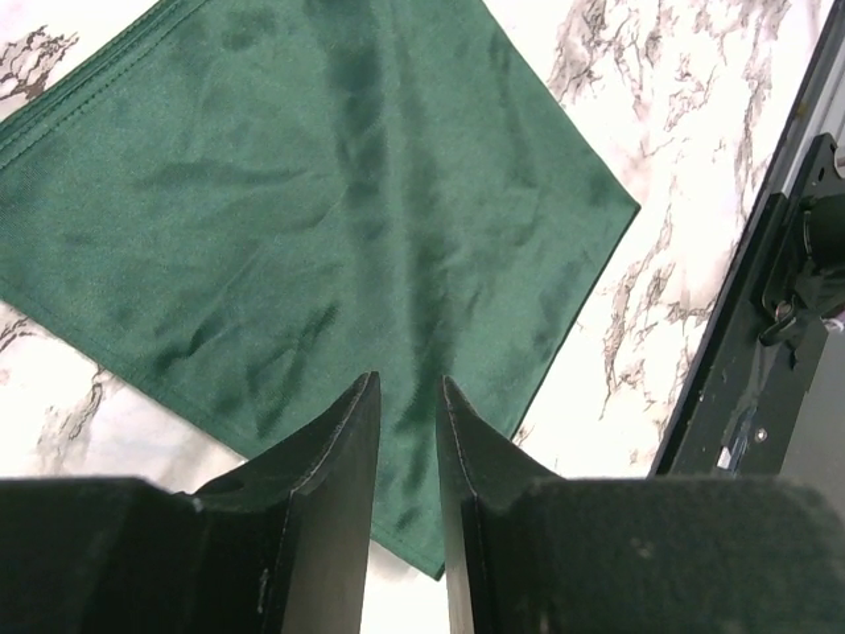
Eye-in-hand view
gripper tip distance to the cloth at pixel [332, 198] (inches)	4.7
